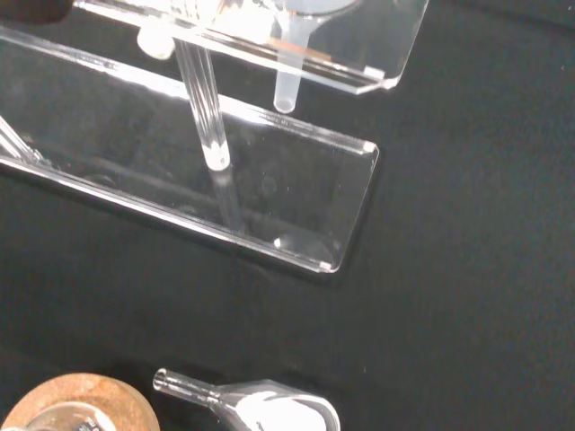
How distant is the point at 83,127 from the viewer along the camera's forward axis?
376mm

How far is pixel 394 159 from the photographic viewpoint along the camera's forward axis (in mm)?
372

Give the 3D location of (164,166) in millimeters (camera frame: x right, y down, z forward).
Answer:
(-84, -33, 366)

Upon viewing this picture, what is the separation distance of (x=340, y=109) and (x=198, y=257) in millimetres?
144

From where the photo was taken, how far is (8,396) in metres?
0.312

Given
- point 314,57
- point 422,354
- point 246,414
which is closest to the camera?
point 314,57

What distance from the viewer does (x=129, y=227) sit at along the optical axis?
35.0 centimetres

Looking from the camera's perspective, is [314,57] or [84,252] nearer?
[314,57]

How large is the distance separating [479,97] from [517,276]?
0.131 meters

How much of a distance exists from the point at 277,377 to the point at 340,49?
203 mm

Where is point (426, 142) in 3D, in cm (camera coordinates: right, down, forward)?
(9.3, -5.1, 37.7)

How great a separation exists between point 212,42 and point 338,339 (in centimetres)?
20.0

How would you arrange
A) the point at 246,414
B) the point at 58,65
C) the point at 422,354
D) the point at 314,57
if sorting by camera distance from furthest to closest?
the point at 58,65 > the point at 422,354 > the point at 246,414 > the point at 314,57

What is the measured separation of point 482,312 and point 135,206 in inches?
8.93

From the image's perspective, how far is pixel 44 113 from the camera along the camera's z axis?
38.0cm

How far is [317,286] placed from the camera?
33.8 cm

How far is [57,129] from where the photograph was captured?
0.375 metres

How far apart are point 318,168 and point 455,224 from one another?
0.096m

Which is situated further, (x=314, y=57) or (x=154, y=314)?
(x=154, y=314)

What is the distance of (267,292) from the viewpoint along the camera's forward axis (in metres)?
0.336

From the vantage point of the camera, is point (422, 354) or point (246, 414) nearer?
point (246, 414)

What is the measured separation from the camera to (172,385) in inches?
12.33

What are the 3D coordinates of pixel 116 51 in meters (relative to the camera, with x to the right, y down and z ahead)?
(-0.126, -0.120, 0.401)
